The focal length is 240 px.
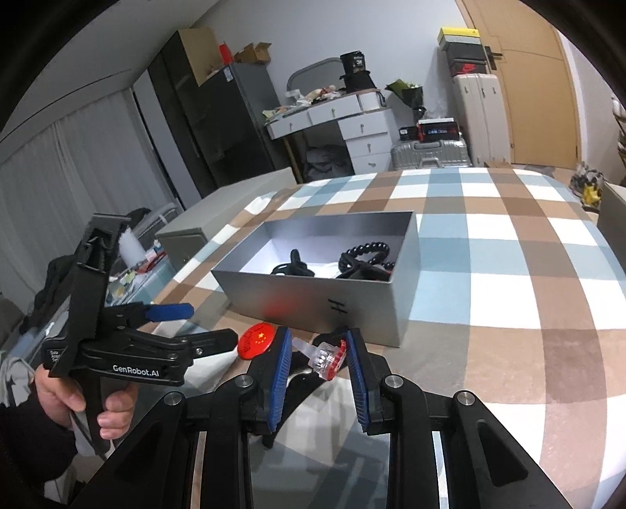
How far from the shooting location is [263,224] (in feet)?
0.945

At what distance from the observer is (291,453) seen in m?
0.125

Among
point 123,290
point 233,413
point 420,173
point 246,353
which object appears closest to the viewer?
point 233,413

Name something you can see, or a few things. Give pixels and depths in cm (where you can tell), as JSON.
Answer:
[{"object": "clear charm", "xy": [327, 358]}, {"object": "checked tabletop", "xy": [509, 274], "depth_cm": 17.7}]

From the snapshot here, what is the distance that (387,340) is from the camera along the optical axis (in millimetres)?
167

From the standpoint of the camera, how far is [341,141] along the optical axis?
6.337ft

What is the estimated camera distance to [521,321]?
0.451 ft

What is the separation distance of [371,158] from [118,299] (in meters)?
1.733

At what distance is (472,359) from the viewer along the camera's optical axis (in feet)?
0.445

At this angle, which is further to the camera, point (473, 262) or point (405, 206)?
point (405, 206)

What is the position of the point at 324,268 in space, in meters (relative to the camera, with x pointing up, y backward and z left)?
(0.004, -0.278, -0.005)

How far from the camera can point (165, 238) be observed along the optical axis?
0.664m

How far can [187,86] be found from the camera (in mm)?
1646

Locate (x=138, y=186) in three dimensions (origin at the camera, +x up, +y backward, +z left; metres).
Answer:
(1.141, -2.381, 2.417)

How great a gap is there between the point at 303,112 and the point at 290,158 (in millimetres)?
528

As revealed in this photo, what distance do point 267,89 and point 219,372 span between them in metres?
2.405

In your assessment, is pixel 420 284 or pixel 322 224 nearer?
pixel 420 284

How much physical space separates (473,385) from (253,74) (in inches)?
96.26
